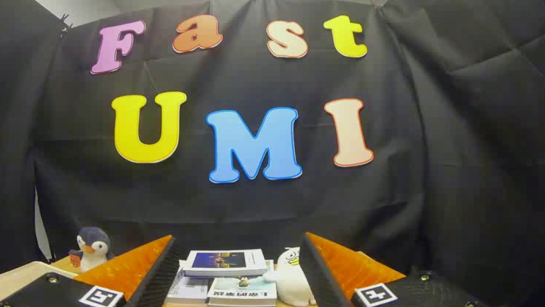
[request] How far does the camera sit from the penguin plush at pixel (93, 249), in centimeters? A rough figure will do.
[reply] 48 centimeters.
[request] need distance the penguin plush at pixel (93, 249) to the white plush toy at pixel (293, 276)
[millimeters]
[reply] 542 millimeters.
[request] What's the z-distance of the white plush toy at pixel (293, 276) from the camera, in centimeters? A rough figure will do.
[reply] 52 centimeters.
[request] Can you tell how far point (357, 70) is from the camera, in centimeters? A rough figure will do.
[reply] 99 centimeters.
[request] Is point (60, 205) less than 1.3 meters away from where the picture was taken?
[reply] Yes.
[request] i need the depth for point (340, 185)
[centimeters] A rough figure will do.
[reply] 92 centimeters.
